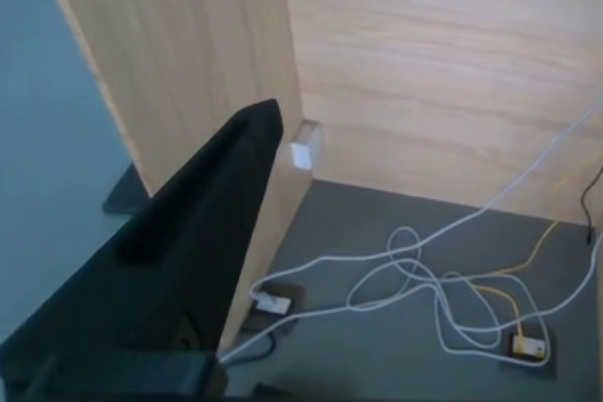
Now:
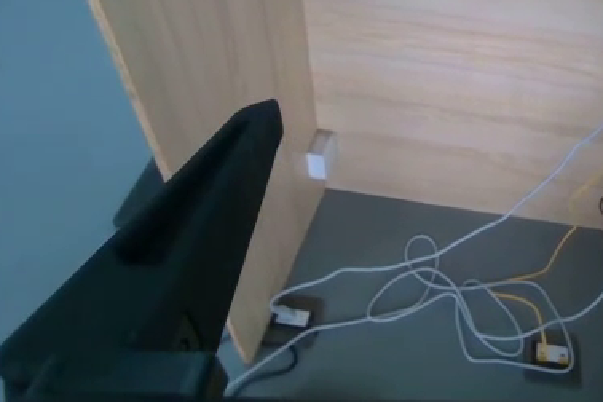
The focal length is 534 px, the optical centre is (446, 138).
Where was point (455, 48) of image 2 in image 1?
[436, 40]
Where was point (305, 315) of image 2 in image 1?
[285, 302]
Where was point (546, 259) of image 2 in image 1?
[528, 253]
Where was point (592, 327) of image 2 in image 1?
[569, 321]
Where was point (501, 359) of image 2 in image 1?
[478, 351]
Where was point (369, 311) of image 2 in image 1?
[349, 300]
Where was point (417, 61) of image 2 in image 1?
[398, 53]
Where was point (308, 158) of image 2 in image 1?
[293, 148]
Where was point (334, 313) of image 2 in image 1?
[314, 301]
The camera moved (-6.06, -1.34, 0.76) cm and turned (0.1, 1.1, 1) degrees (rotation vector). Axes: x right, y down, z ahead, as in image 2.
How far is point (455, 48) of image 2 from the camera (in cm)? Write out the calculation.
In image 1: (436, 40)
Lens distortion: small
Without the rotation = (436, 40) rotated by (-0.1, -1.1, -1) degrees = (424, 41)
Parallax in x = 424 − 455 = -31 px
Pixels from centre = 424 − 446 = -22 px
Depth = (focal length × move right − pixels from centre × move ahead) ÷ parallax = (534 × (-6.06) − (-22) × 0.76) ÷ (-31) = (-3236.04 − (-16.72)) ÷ (-31) = -3219.32 ÷ (-31) = 103.8 cm
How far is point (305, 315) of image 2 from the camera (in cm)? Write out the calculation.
In image 1: (285, 302)
Lens distortion: small
Without the rotation = (285, 302) rotated by (-0.1, -1.1, -1) degrees = (277, 307)
Parallax in x = 277 − 305 = -28 px
Pixels from centre = 277 − 446 = -169 px
Depth = (focal length × move right − pixels from centre × move ahead) ÷ parallax = (534 × (-6.06) − (-169) × 0.76) ÷ (-28) = (-3236.04 − (-128.44)) ÷ (-28) = -3107.6 ÷ (-28) = 111.0 cm
